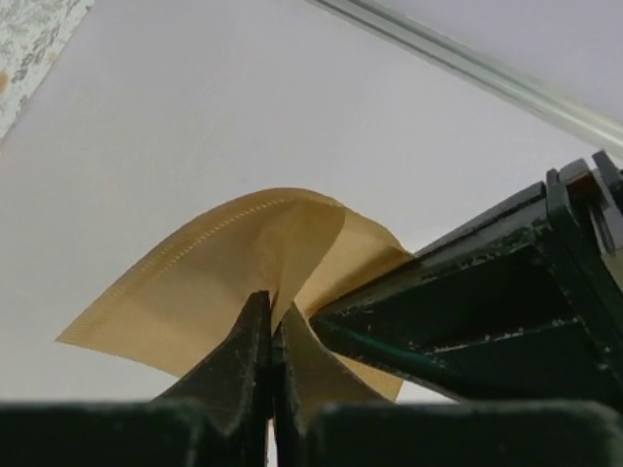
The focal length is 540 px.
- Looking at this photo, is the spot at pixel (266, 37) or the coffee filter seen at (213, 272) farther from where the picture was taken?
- The spot at pixel (266, 37) is more distant.
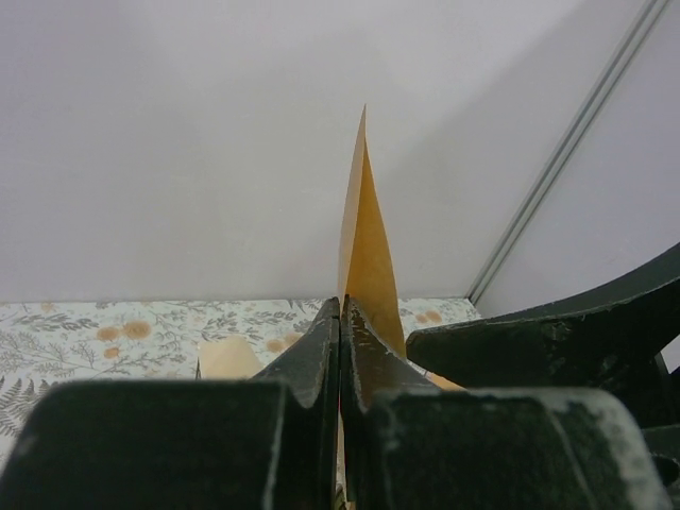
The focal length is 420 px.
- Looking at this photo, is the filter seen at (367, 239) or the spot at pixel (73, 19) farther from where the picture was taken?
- The spot at pixel (73, 19) is more distant.
